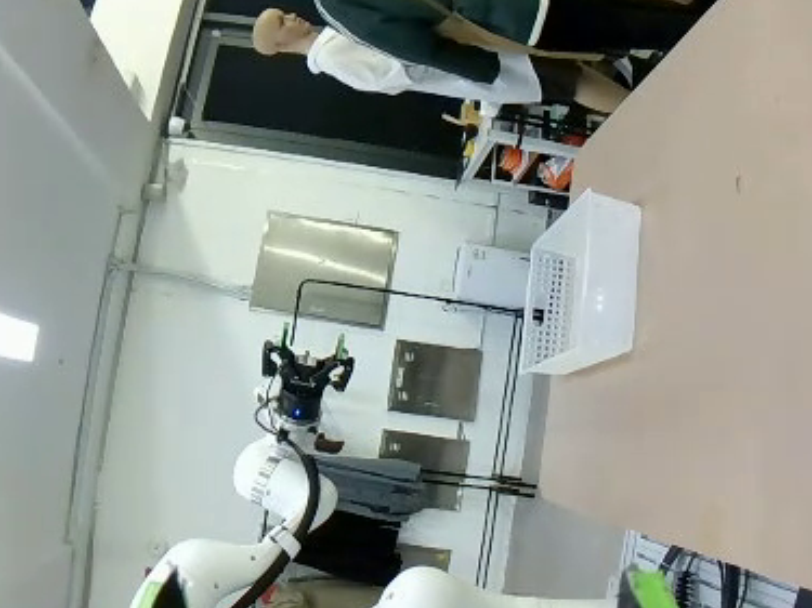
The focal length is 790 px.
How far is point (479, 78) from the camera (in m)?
2.354
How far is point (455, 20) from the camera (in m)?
2.101
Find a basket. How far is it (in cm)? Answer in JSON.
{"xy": [587, 286], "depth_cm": 94.1}
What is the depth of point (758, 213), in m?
0.658
